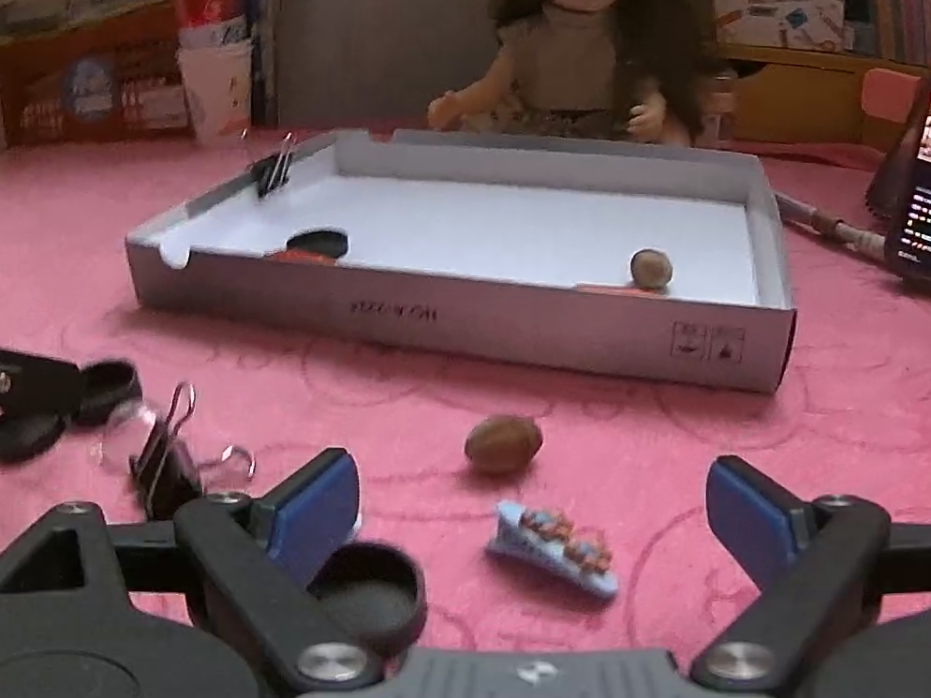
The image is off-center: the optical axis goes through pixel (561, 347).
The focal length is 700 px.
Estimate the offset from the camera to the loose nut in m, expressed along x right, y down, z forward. (-0.011, 0.046, 0.207)
